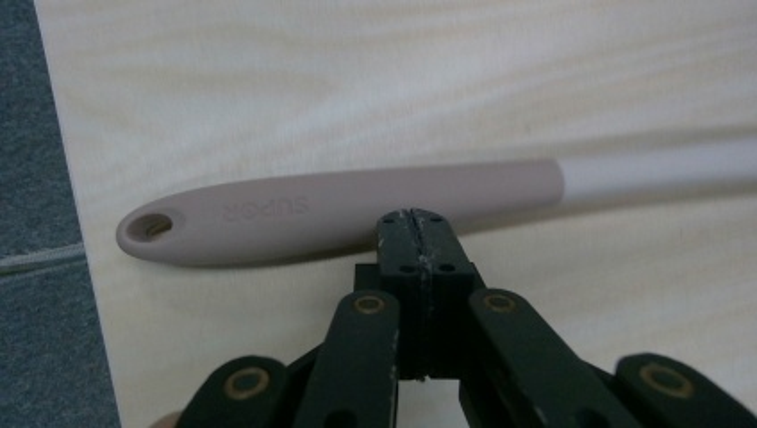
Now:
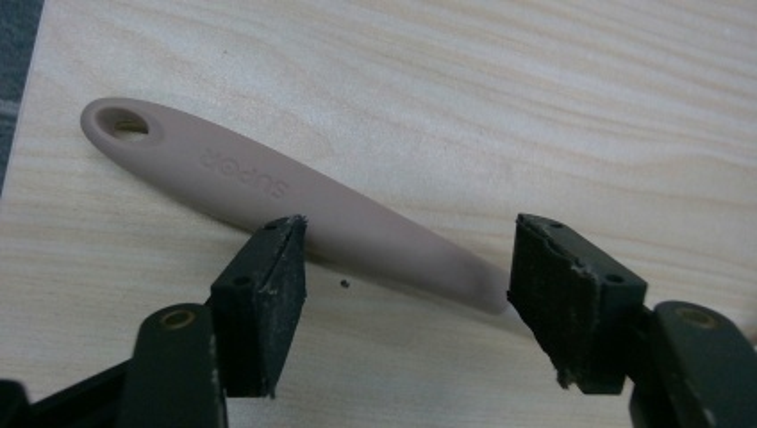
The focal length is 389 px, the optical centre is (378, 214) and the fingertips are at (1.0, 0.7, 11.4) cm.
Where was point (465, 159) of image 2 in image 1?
[463, 53]
